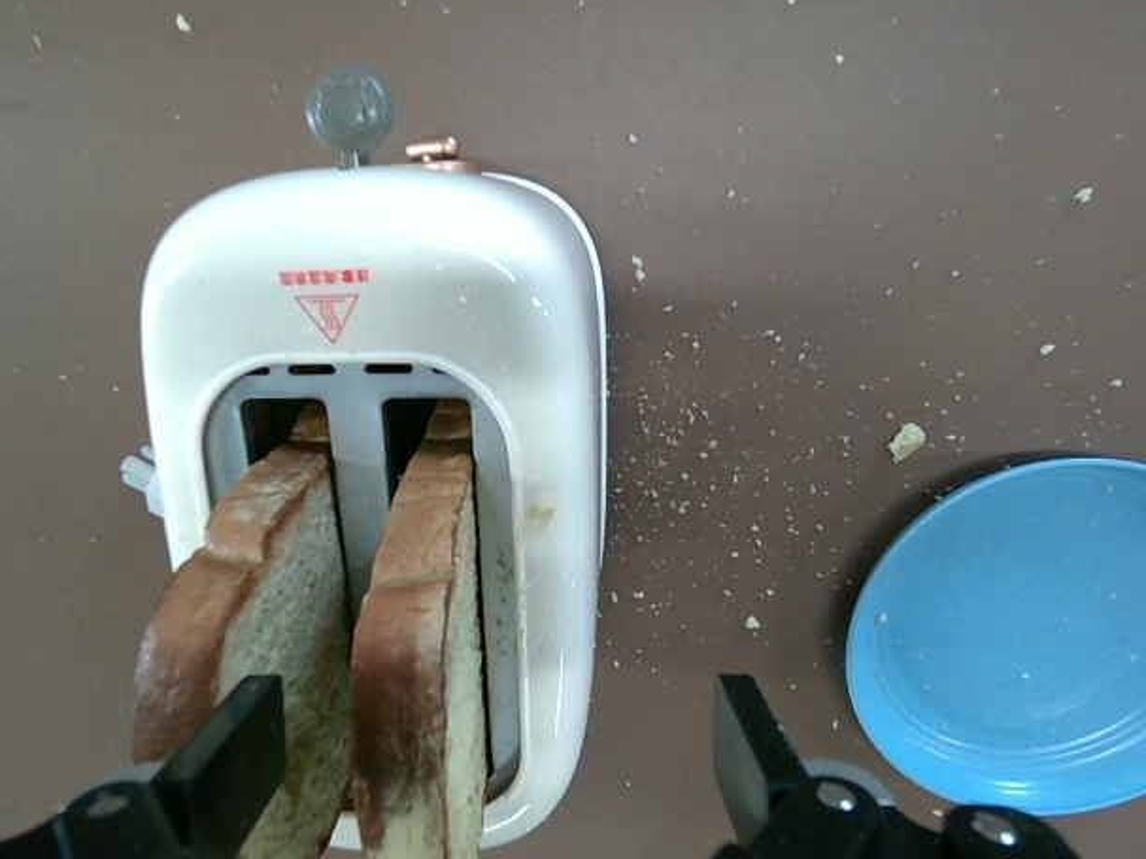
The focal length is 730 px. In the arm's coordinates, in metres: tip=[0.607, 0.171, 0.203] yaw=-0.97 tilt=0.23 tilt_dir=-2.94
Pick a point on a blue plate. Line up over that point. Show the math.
Blue plate: pixel (997, 637)
Where the gripper would land: (526, 582)
Gap right in the picture: about 0.223 m
Gap up in the picture: about -0.117 m
Picture right, in the arm's axes = (cos(yaw), sin(yaw)) = (cos(-0.97), sin(-0.97)) = (0.565, -0.825)
Picture up, in the arm's axes = (-sin(yaw), cos(yaw)) = (0.825, 0.565)
Move = gap right * picture right + gap up * picture up = 0.223 * (0.565, -0.825) + (-0.117) * (0.825, 0.565) = (0.029, -0.250) m
Goal = tip + move = (0.607, 0.171) + (0.029, -0.250) = (0.636, -0.079) m
Distance to move = sqrt(0.029^2 + (-0.250)^2) = 0.252 m
Lined up before moving (within 0.02 m)? 0.252 >= 0.02, so no
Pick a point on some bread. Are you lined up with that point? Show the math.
Bread: pixel (418, 652)
Where the gripper would land: (526, 582)
Gap right in the picture: about -0.015 m
Gap up in the picture: about 0.017 m, ignoring height (the point only appears below the landing spot because of the viewpoint)
Picture right, in the arm's axes = (cos(yaw), sin(yaw)) = (cos(-0.97), sin(-0.97)) = (0.565, -0.825)
Picture up, in the arm's axes = (-sin(yaw), cos(yaw)) = (0.825, 0.565)
Move = gap right * picture right + gap up * picture up = -0.015 * (0.565, -0.825) + 0.017 * (0.825, 0.565) = (0.006, 0.022) m
Goal = tip + move = (0.607, 0.171) + (0.006, 0.022) = (0.613, 0.193) m
Distance to move = sqrt(0.006^2 + 0.022^2) = 0.023 m
Lined up (within 0.02 m)? 0.023 >= 0.02, so no
